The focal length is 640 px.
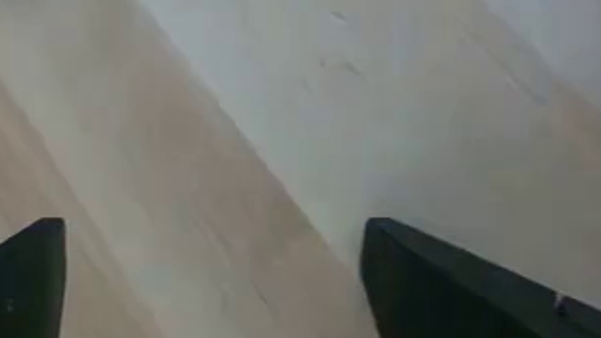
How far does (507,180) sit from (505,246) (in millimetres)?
10

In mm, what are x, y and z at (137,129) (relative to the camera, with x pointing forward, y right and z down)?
(134, -35, -8)

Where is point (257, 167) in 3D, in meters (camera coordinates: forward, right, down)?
(0.123, -0.009, 0.000)

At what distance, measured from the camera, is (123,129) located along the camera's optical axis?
0.444ft

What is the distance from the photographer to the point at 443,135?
110mm

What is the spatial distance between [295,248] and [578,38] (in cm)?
5.6

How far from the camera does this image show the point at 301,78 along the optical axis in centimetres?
11.8

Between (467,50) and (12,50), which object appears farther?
(12,50)

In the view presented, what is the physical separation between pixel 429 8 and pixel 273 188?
0.136 feet

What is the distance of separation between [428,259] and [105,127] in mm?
78

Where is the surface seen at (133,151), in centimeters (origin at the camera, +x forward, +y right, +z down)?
(13.5, -3.6, -0.4)

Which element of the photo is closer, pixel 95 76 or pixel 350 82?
pixel 350 82

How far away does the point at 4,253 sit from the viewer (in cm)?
8.3

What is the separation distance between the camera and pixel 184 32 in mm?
127

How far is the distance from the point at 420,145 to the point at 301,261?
0.099ft

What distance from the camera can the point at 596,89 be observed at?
0.331 ft

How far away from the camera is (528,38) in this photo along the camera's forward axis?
103 millimetres

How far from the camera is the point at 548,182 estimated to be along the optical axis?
0.342 ft

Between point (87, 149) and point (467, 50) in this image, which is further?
point (87, 149)

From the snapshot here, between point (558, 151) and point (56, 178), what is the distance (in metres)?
0.103

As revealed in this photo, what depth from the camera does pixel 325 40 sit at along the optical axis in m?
0.116
